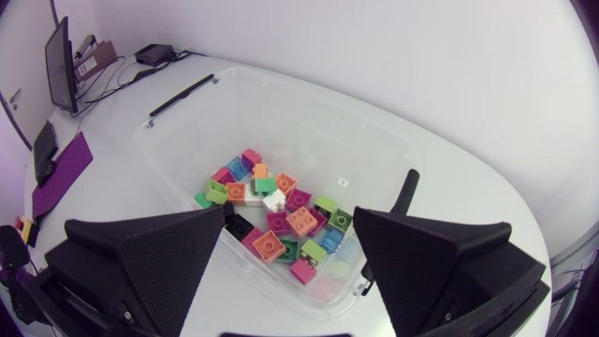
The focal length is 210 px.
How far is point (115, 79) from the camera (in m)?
0.719
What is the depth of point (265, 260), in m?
0.243
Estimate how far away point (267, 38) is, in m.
0.564
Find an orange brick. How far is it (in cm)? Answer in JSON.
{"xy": [302, 221], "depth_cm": 28.2}
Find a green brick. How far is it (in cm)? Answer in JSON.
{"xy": [217, 196], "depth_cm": 30.4}
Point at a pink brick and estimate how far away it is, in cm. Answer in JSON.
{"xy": [302, 271], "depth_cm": 24.5}
